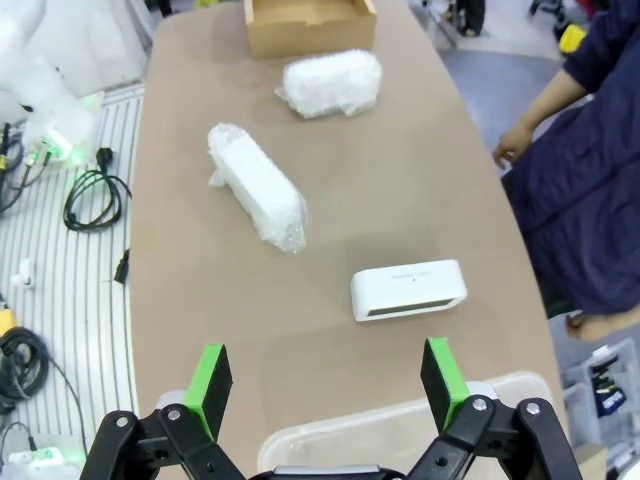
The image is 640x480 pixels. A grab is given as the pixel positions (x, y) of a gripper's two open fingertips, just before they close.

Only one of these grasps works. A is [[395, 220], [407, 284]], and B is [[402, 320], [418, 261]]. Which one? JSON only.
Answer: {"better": "B", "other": "finger_hits_object"}

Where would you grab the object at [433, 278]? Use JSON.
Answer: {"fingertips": [[398, 257], [410, 325]]}

